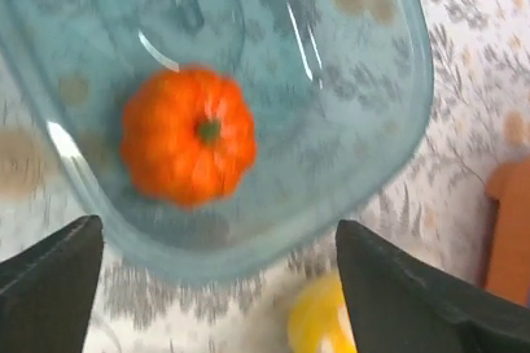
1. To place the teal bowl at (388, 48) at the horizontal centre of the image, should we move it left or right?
Left.
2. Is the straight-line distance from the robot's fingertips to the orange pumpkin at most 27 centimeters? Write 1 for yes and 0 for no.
1
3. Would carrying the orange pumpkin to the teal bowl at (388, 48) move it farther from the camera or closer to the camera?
Farther.
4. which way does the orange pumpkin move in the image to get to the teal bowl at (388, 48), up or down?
Up.
